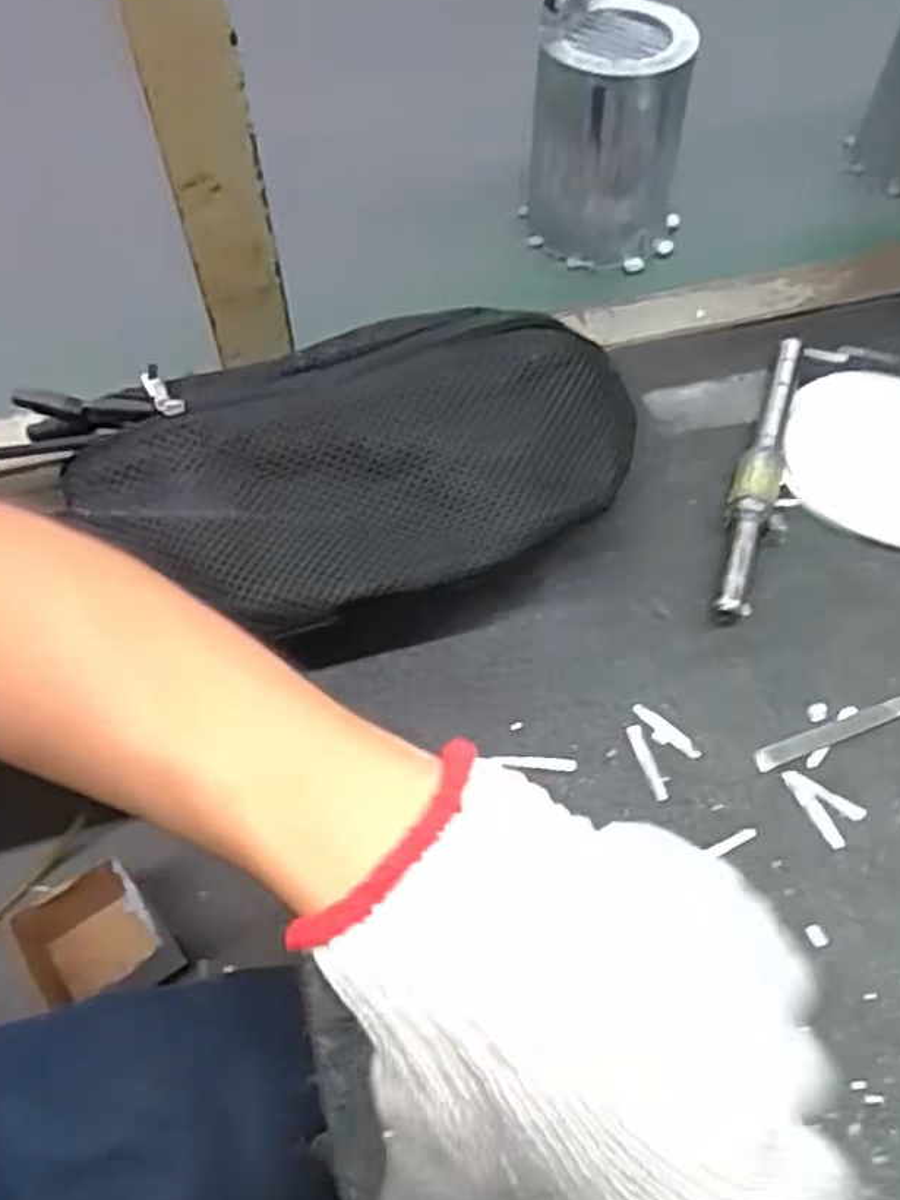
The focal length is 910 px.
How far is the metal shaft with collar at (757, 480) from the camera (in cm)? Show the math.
Opposite edges: (798, 338), (719, 620)
True size ≈ 15.2 cm
Apparent size = √((798 − 719)² + (620 − 338)²) = 293 px
Distance = focal length × true size / apparent size = 910 × 15.2 / 293 = 47.2 cm
